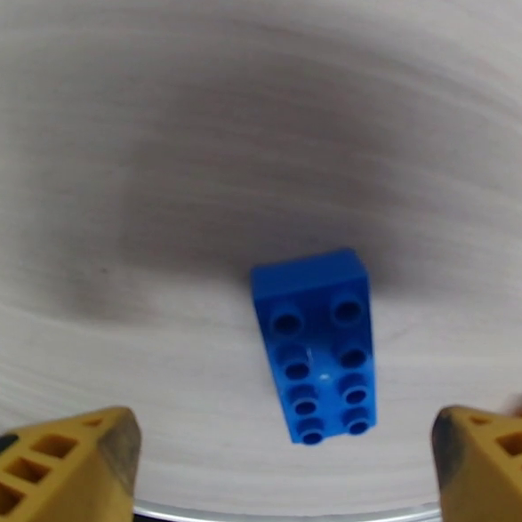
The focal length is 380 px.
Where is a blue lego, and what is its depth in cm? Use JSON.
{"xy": [314, 345], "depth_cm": 10.3}
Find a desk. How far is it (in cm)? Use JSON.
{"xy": [129, 172], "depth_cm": 10.0}
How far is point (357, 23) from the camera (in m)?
0.09
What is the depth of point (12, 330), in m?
0.12
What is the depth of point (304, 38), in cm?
9.0
